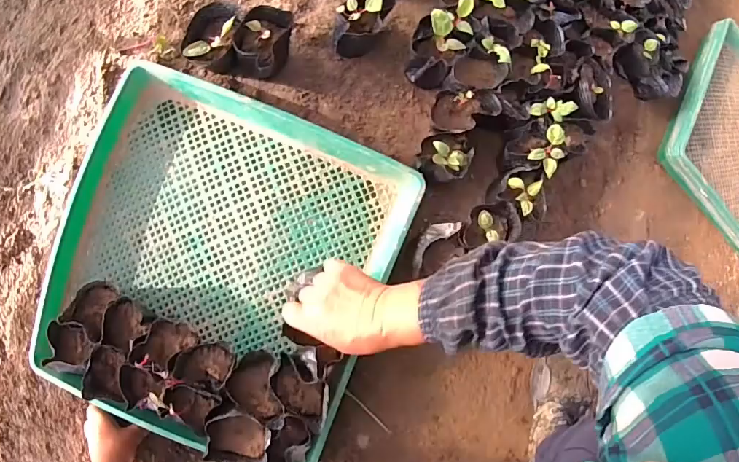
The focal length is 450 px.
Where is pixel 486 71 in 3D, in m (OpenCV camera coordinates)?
(0.152, -0.225, 0.583)

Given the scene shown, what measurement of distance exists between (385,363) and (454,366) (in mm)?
101

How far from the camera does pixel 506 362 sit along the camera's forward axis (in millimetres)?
621

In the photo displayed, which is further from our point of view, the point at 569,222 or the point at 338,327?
the point at 569,222

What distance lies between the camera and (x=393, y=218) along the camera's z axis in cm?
57.7

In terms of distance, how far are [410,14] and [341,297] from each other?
444mm

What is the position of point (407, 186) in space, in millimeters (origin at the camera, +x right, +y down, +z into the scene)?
(47, -57, 568)

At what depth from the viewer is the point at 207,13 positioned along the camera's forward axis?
0.506 meters

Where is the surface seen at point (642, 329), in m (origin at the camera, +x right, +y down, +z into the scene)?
(0.163, 0.055, 0.228)

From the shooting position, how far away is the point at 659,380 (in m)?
0.193

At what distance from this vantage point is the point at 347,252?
589 millimetres

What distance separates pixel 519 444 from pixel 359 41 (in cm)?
63.0

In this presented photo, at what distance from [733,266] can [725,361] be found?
86.6 cm

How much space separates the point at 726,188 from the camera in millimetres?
719

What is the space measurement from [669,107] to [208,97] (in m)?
0.811

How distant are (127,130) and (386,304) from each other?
0.429 m

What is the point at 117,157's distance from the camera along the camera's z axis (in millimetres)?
544

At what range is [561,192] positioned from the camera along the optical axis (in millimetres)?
663

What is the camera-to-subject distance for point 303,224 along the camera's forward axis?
1.895 ft
